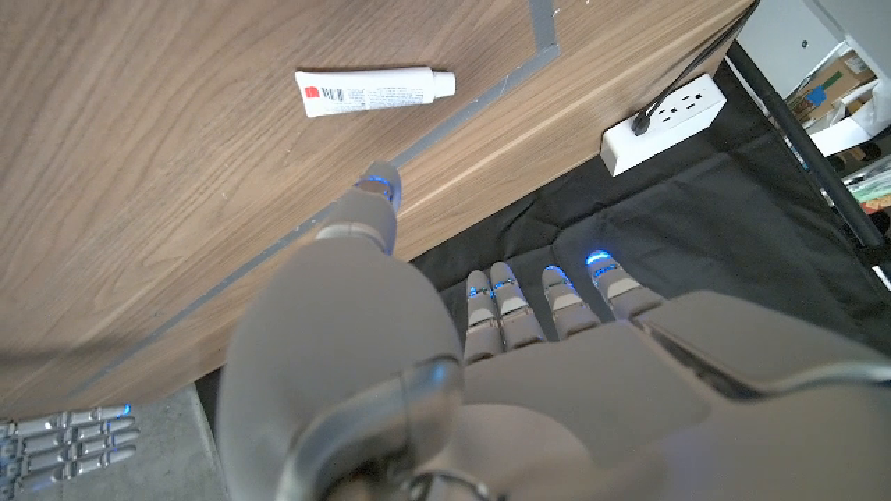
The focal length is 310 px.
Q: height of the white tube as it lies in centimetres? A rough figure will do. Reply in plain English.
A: It stands 2 centimeters high.
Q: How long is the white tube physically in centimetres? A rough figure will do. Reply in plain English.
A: I'd guess 12 centimeters.
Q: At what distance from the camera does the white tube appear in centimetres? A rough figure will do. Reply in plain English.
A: It's about 23 centimeters away.
